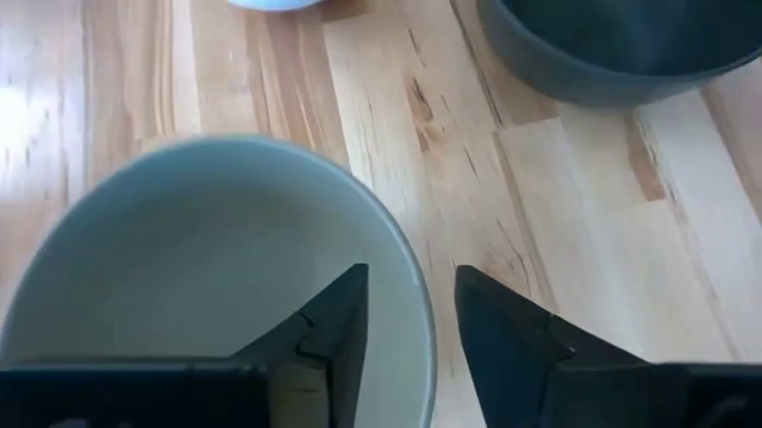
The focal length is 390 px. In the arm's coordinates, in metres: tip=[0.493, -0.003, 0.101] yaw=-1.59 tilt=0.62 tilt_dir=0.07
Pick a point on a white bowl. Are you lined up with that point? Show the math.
White bowl: pixel (203, 244)
Where the gripper would land if it went straight down: (415, 303)
Offset right in the picture ≈ -0.084 m
Offset up in the picture ≈ 0.019 m
Picture right, in the arm's axes = (cos(yaw), sin(yaw)) = (cos(-1.59), sin(-1.59)) = (-0.019, -1.000)
Picture up, in the arm's axes = (-sin(yaw), cos(yaw)) = (1.000, -0.019)
Move = offset right × picture right + offset up × picture up = -0.084 × (-0.019, -1.000) + 0.019 × (1.000, -0.019) = (0.021, 0.084) m
Target = tip + move = (0.493, -0.003) + (0.021, 0.084) = (0.514, 0.081) m
Length of the move = √(0.021² + 0.084²) = 0.087 m
Lined up (within 0.02 m)? 0.087 ≥ 0.02, so no
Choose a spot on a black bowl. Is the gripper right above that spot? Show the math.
Black bowl: pixel (604, 52)
Where the gripper would land if it went straight down: (415, 303)
Offset right in the picture ≈ 0.120 m
Offset up in the picture ≈ 0.150 m
Picture right, in the arm's axes = (cos(yaw), sin(yaw)) = (cos(-1.59), sin(-1.59)) = (-0.019, -1.000)
Picture up, in the arm's axes = (-sin(yaw), cos(yaw)) = (1.000, -0.019)
Move = offset right × picture right + offset up × picture up = 0.120 × (-0.019, -1.000) + 0.150 × (1.000, -0.019) = (0.148, -0.123) m
Target = tip + move = (0.493, -0.003) + (0.148, -0.123) = (0.641, -0.126) m
Length of the move = √(0.148² + (-0.123)²) = 0.192 m
Lined up (within 0.02 m)? 0.192 ≥ 0.02, so no
